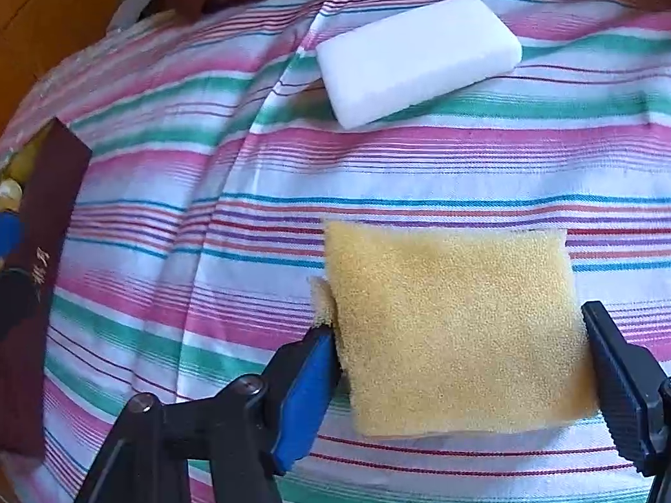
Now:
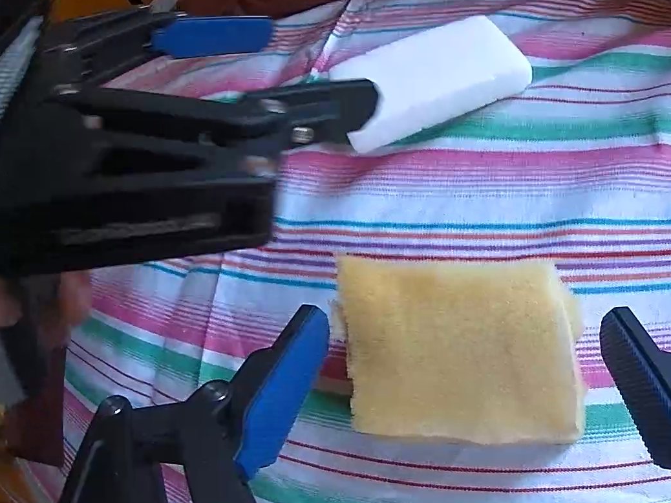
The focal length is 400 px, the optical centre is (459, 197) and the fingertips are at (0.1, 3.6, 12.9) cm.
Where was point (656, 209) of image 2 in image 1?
[646, 188]
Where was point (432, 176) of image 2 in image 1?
[420, 153]
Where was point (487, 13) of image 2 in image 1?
out of view
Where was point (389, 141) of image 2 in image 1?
[376, 118]
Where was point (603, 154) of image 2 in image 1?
[593, 132]
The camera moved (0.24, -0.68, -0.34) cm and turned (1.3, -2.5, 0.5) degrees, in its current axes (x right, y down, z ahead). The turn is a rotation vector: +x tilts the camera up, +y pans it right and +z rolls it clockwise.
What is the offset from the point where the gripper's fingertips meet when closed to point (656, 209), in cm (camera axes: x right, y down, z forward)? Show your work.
Same point in image 1: (646, 188)
Lens distortion: too large to triangulate
Depth by eye ≈ 17.3 cm
Right of the camera ≈ 9.3 cm
Down from the camera ≈ 0.6 cm
Offset = (right, down, depth) - fingertips = (9.3, 0.6, 17.3) - (0.1, 3.6, 12.9) = (9.2, -3.0, 4.4) cm
Between the fingers? no
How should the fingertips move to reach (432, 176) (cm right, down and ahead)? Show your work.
Same point in image 1: (420, 153)
Lens distortion: too large to triangulate
Depth by eye ≈ 19.6 cm
Right of the camera = (x - centre x) × depth / focal length = (432 - 459) × 19.6 / 400 = -1.3 cm
Down from the camera = (y - centre y) × depth / focal length = (176 - 197) × 19.6 / 400 = -1.0 cm
Offset = (right, down, depth) - fingertips = (-1.3, -1.0, 19.6) - (0.1, 3.6, 12.9) = (-1.4, -4.6, 6.7) cm
Between the fingers? no
